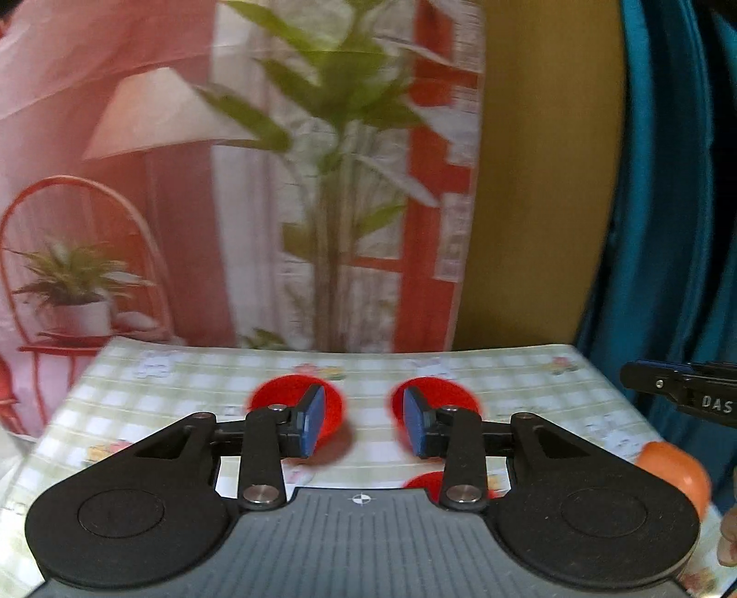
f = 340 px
What is the depth value of the spot at pixel x=597, y=299? Give it in cm. Answer in a sentence. Answer: The spot at pixel x=597, y=299 sits 58.4 cm from the camera.
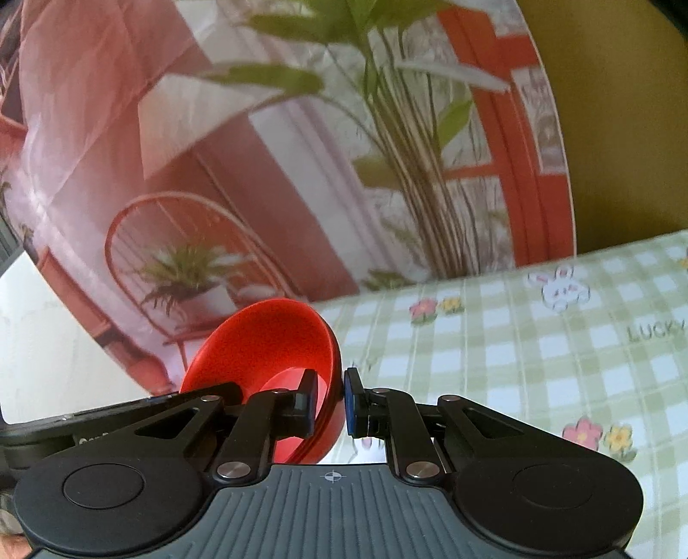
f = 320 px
What is the depth value of the spot at pixel x=521, y=276? Give it in cm. Answer in a sentence. Answer: The spot at pixel x=521, y=276 sits 41.5 cm from the camera.
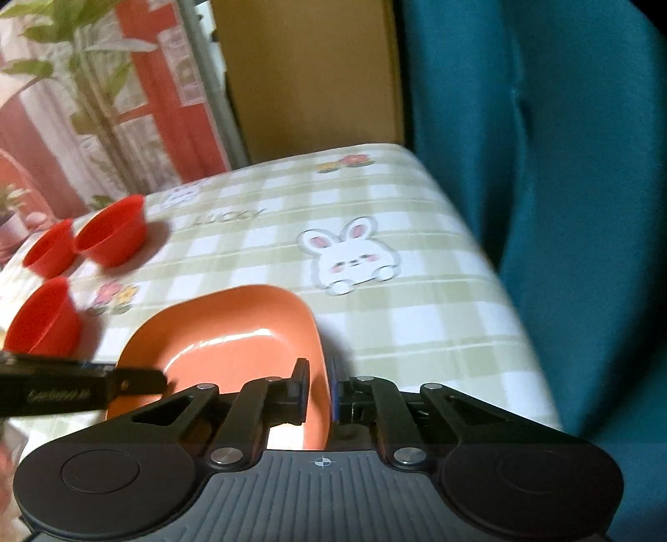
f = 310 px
What is the depth value of the spot at pixel x=549, y=104? Give it in cm. Answer in a sentence. Answer: The spot at pixel x=549, y=104 sits 17.1 cm from the camera.
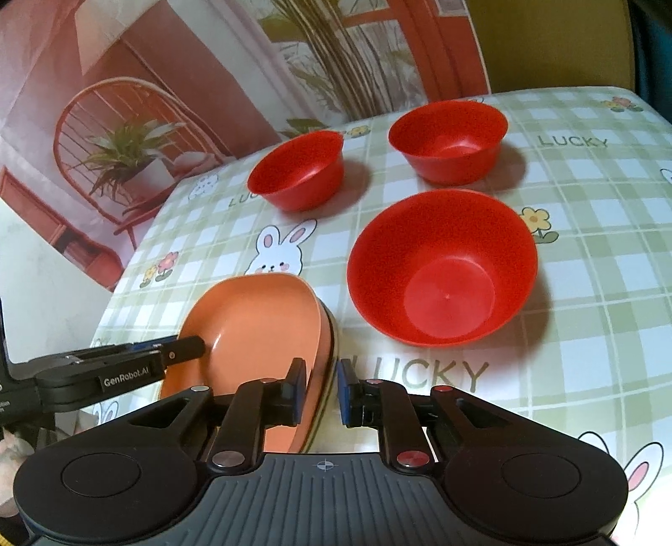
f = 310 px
What is the depth value of the spot at pixel x=115, y=202? Give it in cm. Answer in a sentence. Answer: The spot at pixel x=115, y=202 sits 68.1 cm from the camera.
